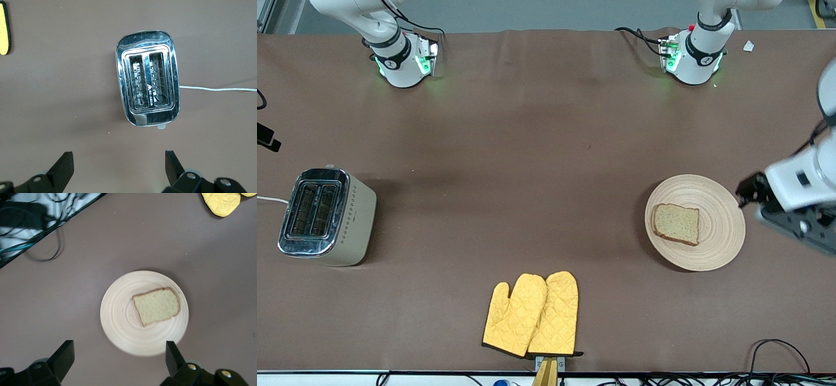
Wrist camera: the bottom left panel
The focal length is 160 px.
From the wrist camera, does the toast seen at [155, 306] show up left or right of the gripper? Right
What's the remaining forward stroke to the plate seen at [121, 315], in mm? 405 mm
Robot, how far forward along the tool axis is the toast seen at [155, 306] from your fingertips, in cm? 37.1 cm
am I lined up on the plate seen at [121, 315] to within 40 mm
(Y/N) N
